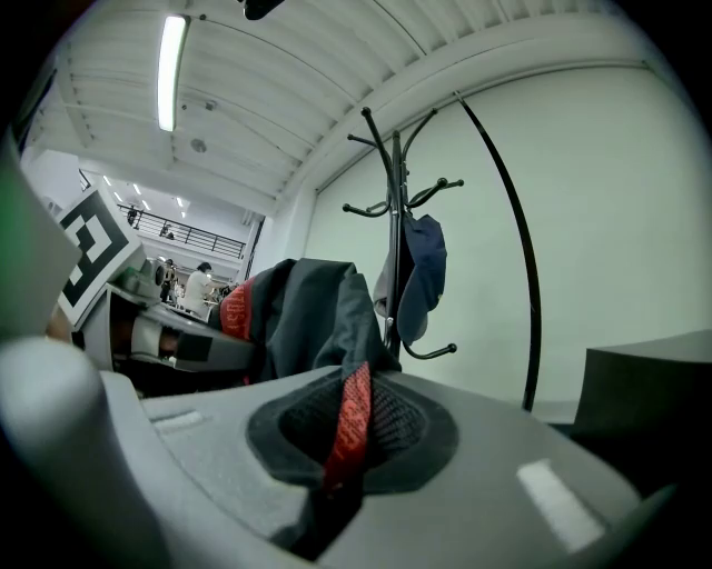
Operator: How far back from the lens is pixel (284,202)?
Robot: 2.36 m.
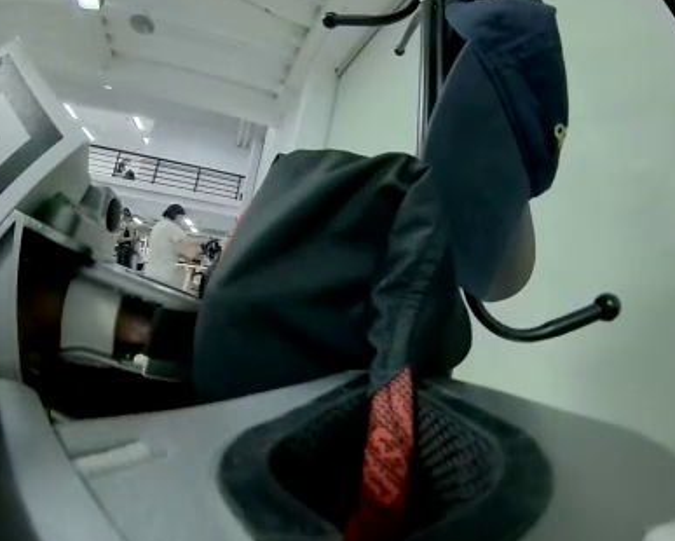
Operator: How far back from the lens is pixel (403,351)?
Robot: 0.10 m.
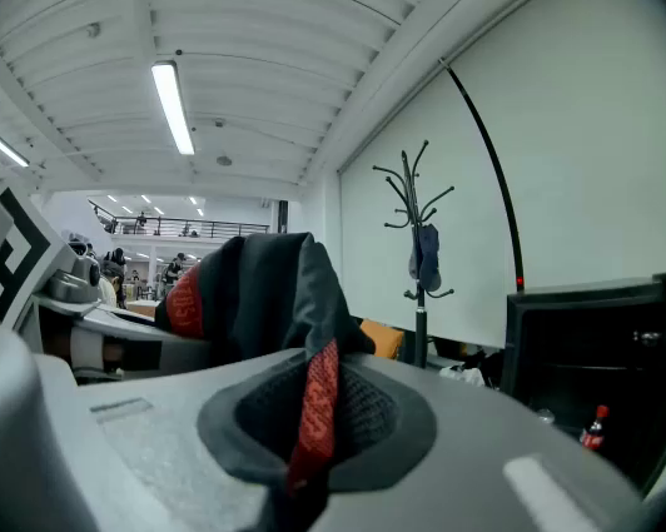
Operator: How far back from the lens is pixel (195,160)?
Robot: 2.25 m.
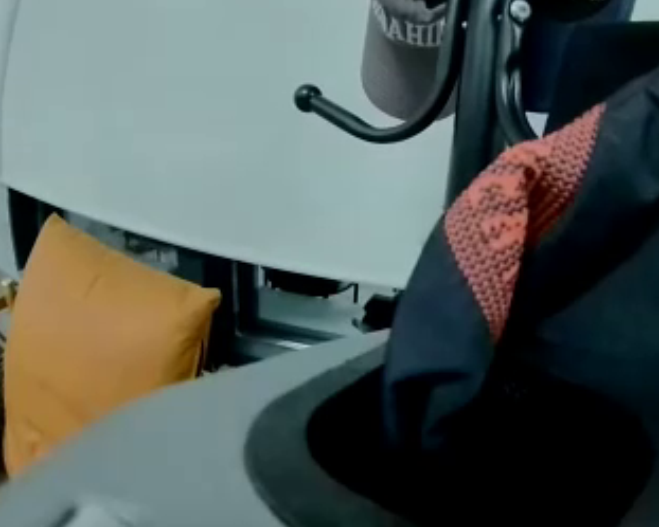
Operator: How far back from the lens is pixel (486,24)?
Robot: 0.11 m.
